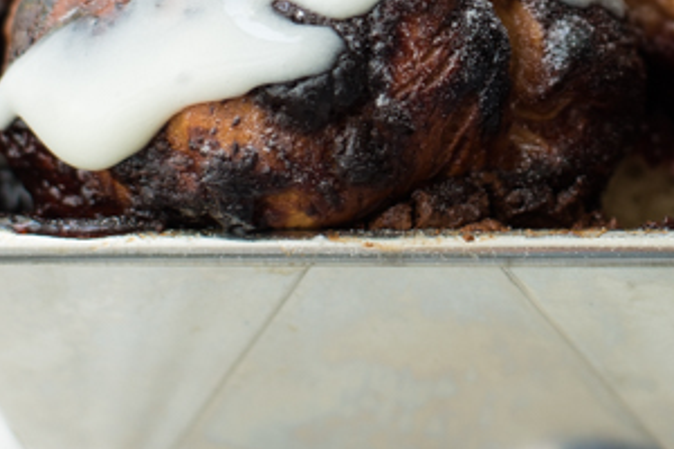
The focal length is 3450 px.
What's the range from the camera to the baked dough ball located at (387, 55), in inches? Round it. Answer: That's 15 in.
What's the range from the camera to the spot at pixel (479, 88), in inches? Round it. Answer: That's 15 in.
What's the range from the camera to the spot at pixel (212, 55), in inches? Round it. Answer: That's 15 in.
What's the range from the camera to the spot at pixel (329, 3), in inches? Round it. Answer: That's 15 in.
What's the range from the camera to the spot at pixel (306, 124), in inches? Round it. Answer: That's 15 in.
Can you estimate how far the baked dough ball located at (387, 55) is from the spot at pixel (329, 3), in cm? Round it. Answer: About 1 cm apart.
